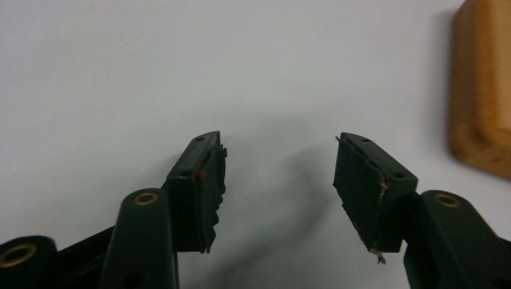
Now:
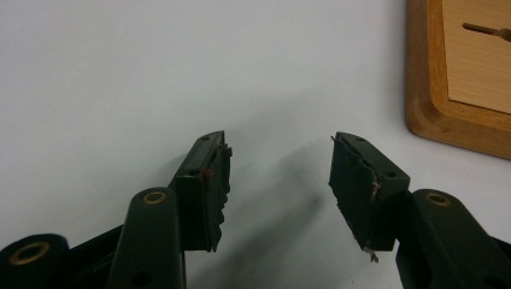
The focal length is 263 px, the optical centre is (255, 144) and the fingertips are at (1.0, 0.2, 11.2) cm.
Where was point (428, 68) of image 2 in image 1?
[475, 94]
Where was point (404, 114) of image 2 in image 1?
[447, 140]
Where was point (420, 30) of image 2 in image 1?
[466, 59]
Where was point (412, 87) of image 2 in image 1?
[456, 113]
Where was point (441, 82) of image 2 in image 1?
[491, 110]
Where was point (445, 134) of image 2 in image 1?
[495, 163]
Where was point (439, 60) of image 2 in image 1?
[489, 89]
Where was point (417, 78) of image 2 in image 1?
[464, 105]
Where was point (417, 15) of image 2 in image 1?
[463, 44]
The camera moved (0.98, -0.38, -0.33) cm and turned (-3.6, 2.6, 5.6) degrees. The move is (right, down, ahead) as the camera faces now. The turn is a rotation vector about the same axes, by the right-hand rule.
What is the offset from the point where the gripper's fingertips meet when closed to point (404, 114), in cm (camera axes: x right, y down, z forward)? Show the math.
In image 1: (447, 140)
Lens distortion: small
Corrected for the turn = (447, 140) rotated by (3.6, -2.6, -5.6) degrees = (428, 106)
Parallax in x = 428 - 404 = 24 px
Pixels from centre = 428 - 255 = 173 px
Depth = (focal length * move right - pixels from centre * move ahead) / parallax = (263 * 0.98 - 173 * (-0.33)) / 24 = (257.74 - (-57.09)) / 24 = 314.83 / 24 = 13.1 cm
Right of the camera = (x - centre x) * depth / focal length = (404 - 255) * 13.1 / 263 = 7.4 cm
Down from the camera = (y - centre y) * depth / focal length = (114 - 144) * 13.1 / 263 = -1.5 cm
From the fingertips = (right, down, depth) - fingertips = (7.4, -1.5, 13.1) - (1.0, 0.2, 11.2) = (6.4, -1.7, 1.9) cm
Is that point where the fingertips would close? no
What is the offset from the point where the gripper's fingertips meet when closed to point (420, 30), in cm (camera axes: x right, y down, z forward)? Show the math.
In image 1: (466, 59)
Lens distortion: small
Corrected for the turn = (466, 59) rotated by (3.6, -2.6, -5.6) degrees = (442, 24)
Parallax in x = 442 - 420 = 22 px
Pixels from centre = 442 - 255 = 187 px
Depth = (focal length * move right - pixels from centre * move ahead) / parallax = (263 * 0.98 - 187 * (-0.33)) / 22 = (257.74 - (-61.71)) / 22 = 319.45 / 22 = 14.5 cm
Right of the camera: about 9.2 cm
Down from the camera: about -6.4 cm
From the fingertips = (right, down, depth) - fingertips = (9.2, -6.4, 14.5) - (1.0, 0.2, 11.2) = (8.2, -6.6, 3.3) cm
Is that point where the fingertips would close? no
